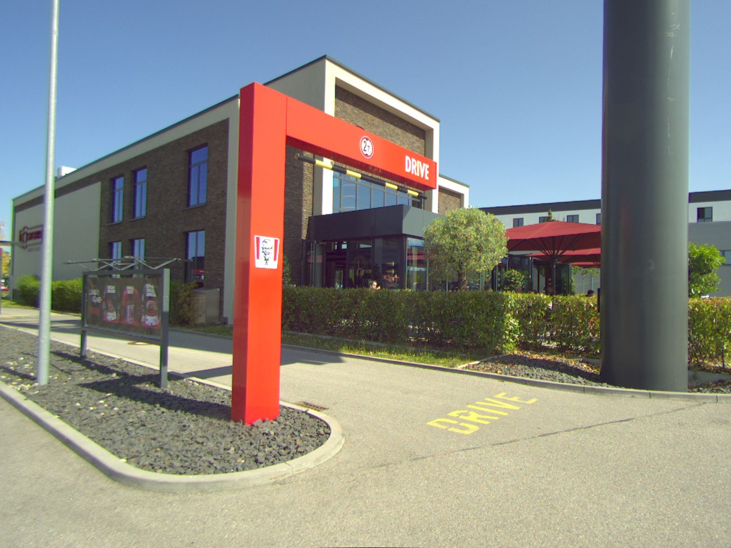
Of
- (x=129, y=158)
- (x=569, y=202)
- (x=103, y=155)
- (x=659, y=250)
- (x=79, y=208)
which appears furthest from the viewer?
(x=569, y=202)

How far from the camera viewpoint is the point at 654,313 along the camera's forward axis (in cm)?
665

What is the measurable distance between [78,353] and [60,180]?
22.4 metres

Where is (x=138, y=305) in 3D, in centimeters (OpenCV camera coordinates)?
(-340, 45, 682)

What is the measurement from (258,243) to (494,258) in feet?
22.2

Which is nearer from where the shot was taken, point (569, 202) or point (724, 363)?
point (724, 363)

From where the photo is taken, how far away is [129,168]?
19.8 m

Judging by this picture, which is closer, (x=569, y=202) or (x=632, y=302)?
(x=632, y=302)

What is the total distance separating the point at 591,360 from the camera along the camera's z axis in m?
8.53

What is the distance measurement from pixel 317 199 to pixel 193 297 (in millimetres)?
5557

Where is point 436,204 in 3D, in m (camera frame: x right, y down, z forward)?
(3.68, -3.48, 23.42)

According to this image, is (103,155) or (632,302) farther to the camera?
(103,155)

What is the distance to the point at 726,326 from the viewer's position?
7.47m

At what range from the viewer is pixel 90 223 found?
22.5 metres

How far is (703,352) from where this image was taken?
8242mm

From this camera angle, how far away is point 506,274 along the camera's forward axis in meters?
19.4

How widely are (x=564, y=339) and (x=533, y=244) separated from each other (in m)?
6.74

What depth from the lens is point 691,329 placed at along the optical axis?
25.7 feet

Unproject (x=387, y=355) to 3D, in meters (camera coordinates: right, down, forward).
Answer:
(0.42, 1.45, 8.38)

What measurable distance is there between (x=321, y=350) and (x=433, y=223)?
12.2ft

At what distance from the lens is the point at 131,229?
62.9ft

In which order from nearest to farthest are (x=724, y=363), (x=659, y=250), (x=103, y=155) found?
1. (x=659, y=250)
2. (x=724, y=363)
3. (x=103, y=155)

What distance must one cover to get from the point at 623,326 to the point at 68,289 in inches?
877
